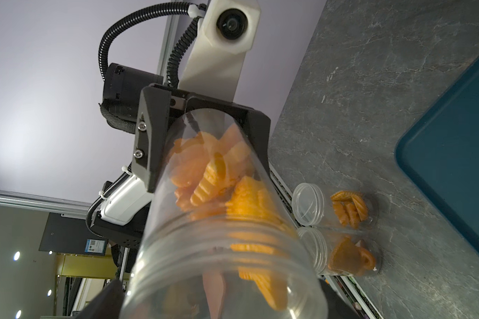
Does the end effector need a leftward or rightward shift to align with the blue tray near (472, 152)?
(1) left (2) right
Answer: (2)
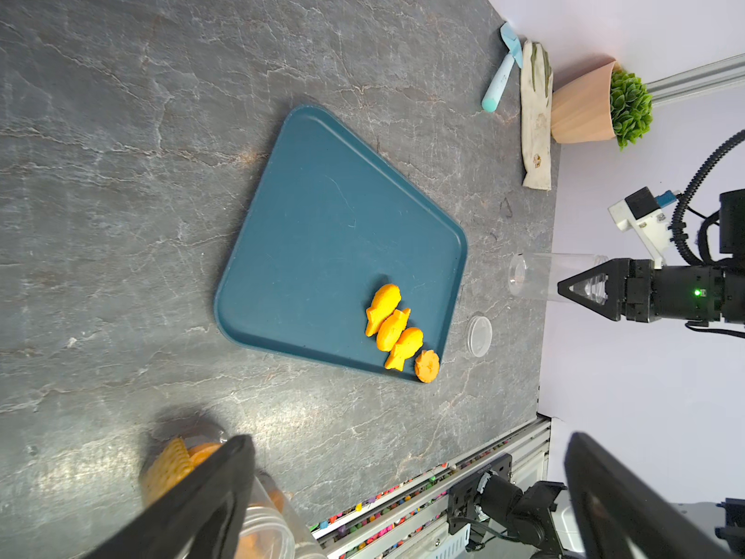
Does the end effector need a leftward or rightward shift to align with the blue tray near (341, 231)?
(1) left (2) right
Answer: (1)
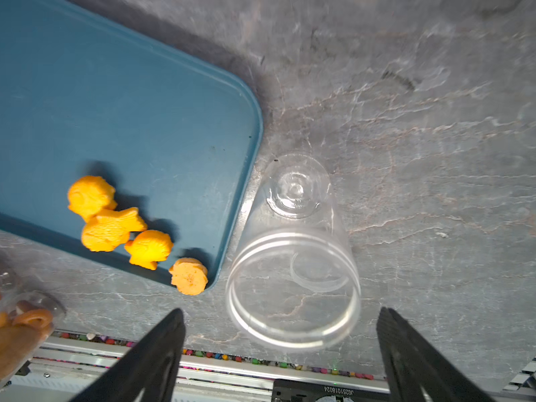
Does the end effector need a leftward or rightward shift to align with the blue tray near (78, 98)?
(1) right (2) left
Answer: (2)
